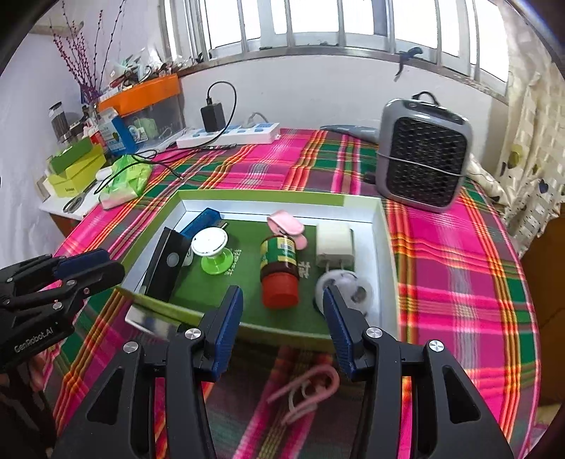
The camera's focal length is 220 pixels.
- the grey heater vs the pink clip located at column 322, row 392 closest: The pink clip.
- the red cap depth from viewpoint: 15.1 cm.
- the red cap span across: 2.6 cm.
